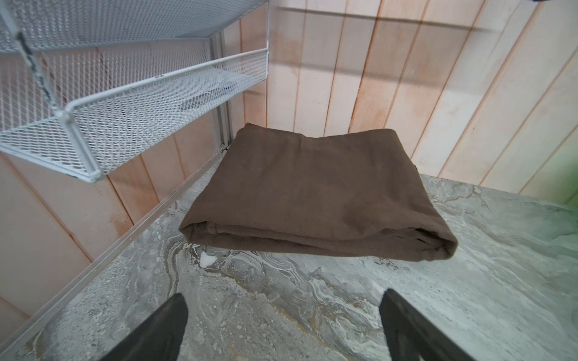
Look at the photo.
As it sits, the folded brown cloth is 6.8cm tall.
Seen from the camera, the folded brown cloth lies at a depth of 31.4cm.
